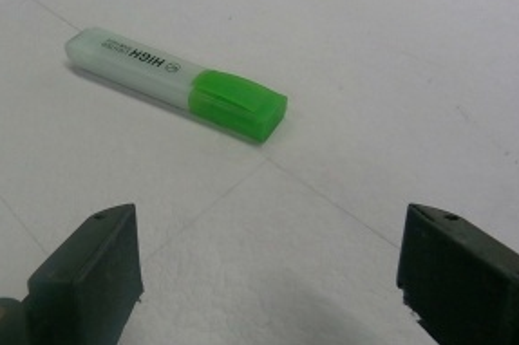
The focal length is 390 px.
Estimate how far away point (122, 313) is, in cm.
8.6
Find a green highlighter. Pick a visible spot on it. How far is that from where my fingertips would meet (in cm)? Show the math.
Where the fingertips would meet: pixel (265, 230), depth ≈ 11.2 cm
Green highlighter: pixel (214, 94), depth ≈ 17.6 cm
Forward = object depth - fingertip depth = 17.6 - 11.2 = 6.4 cm
Right of the fingertips ≈ -1.8 cm
Down from the fingertips ≈ -5.7 cm
Distance = sqrt(forward^2 + right^2 + down^2) = sqrt(6.4^2 + (-1.8)^2 + (-5.7)^2) = 8.8 cm
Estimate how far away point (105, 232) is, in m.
0.081
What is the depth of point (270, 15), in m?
0.239
